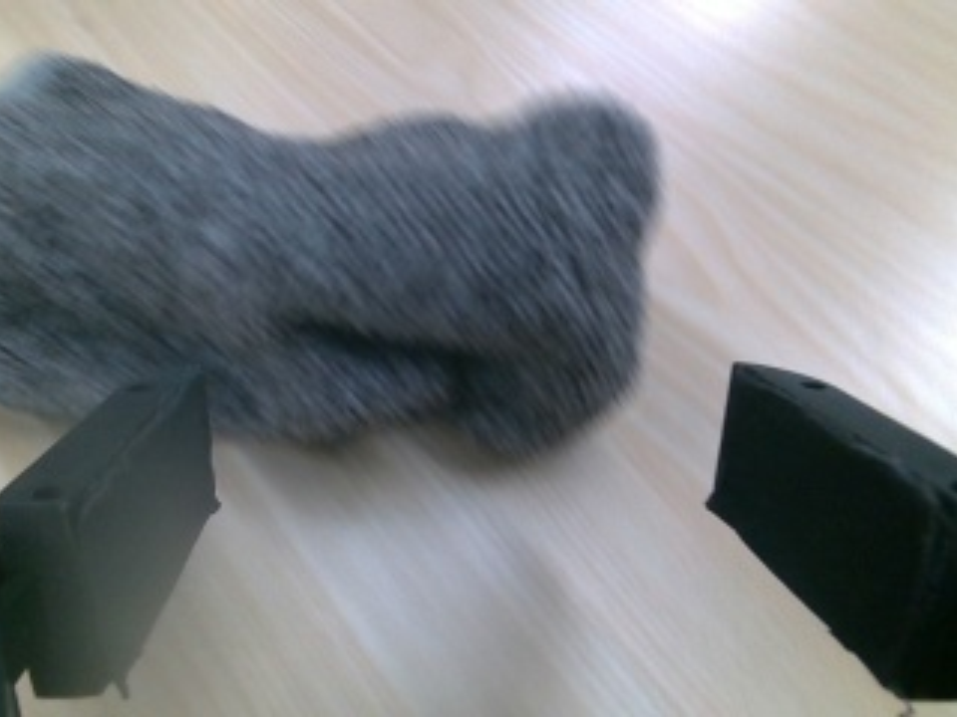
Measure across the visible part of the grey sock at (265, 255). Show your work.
True size: about 6.9 cm
Opposite edges: (252, 430), (275, 135)
Apparent size = sqrt((275 - 252)^2 + (430 - 135)^2) = 296 px
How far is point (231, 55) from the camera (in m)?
0.226
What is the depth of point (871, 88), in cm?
25.4
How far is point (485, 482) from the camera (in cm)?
15.5
